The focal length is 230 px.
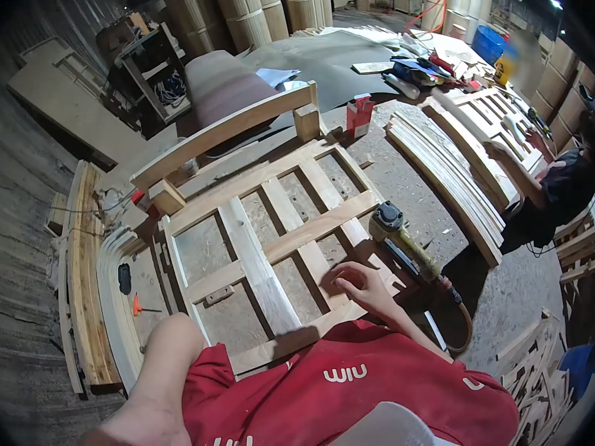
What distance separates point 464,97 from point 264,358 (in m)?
1.464

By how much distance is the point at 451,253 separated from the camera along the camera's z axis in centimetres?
57.2

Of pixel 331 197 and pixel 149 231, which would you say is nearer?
pixel 331 197

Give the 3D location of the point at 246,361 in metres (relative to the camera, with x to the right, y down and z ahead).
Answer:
(-0.125, 0.344, 0.482)

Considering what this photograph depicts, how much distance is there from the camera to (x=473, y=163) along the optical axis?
2.297 ft

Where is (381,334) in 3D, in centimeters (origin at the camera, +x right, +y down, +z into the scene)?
(14.9, 19.6, 35.0)

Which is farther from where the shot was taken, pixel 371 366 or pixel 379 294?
pixel 379 294

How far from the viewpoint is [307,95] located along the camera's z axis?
24.75 inches

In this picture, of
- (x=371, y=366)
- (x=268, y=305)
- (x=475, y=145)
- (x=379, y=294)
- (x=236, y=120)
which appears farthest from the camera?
(x=475, y=145)

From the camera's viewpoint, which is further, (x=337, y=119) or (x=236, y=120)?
(x=337, y=119)

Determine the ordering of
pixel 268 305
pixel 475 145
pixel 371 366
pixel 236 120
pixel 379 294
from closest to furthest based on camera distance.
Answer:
pixel 371 366
pixel 379 294
pixel 268 305
pixel 236 120
pixel 475 145

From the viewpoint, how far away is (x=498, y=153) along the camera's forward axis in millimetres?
578

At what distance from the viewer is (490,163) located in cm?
67.6

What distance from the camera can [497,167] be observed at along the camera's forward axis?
659 millimetres

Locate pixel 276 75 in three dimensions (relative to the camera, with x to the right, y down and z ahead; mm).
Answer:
(-92, -701, 919)

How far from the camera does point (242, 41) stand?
4.826 ft

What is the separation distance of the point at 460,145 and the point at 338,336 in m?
0.896

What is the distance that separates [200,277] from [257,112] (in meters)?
0.511

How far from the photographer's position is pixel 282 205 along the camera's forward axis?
634 mm

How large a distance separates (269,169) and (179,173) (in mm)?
378

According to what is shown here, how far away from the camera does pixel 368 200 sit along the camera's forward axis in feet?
2.032

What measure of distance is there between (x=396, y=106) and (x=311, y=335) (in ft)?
3.144

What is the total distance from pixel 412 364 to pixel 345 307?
0.293 metres
